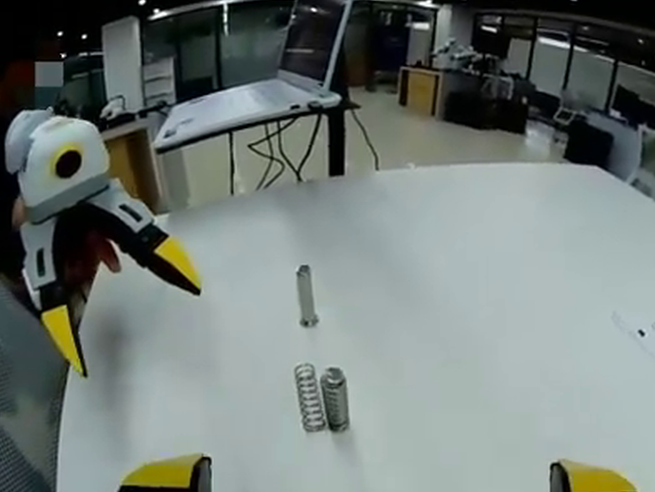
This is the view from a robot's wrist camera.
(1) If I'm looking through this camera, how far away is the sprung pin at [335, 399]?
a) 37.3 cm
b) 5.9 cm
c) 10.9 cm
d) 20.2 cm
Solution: d) 20.2 cm
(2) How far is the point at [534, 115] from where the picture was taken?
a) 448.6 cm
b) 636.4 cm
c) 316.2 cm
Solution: a) 448.6 cm
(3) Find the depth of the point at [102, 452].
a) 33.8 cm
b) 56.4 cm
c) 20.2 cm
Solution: c) 20.2 cm
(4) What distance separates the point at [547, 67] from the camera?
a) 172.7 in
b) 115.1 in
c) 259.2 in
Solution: a) 172.7 in
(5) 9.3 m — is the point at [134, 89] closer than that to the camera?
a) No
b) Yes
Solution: b) Yes
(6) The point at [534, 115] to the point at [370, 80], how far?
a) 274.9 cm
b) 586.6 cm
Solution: a) 274.9 cm
